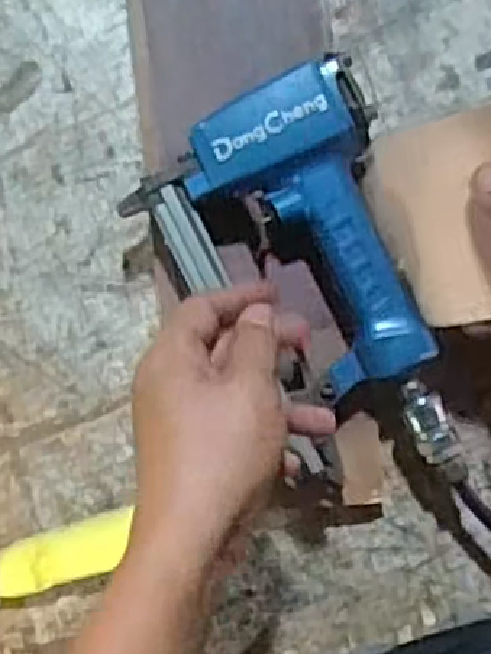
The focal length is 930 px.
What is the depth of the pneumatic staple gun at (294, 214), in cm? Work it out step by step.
Edges: (248, 90), (365, 505)
Real span ≈ 23.6 cm
Span in the image = √((365 − 248)² + (505 − 90)²) = 431 px
Depth = focal length × real span / span in the image = 930 × 23.6 / 431 = 50.9 cm
